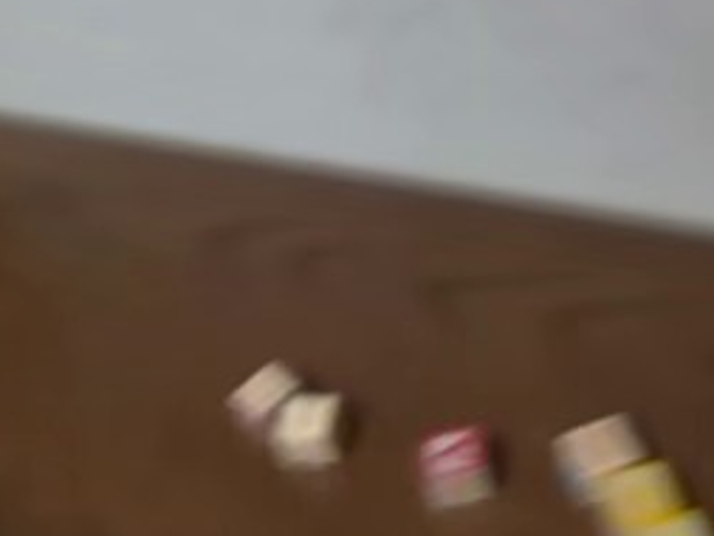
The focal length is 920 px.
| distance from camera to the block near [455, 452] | 20in |
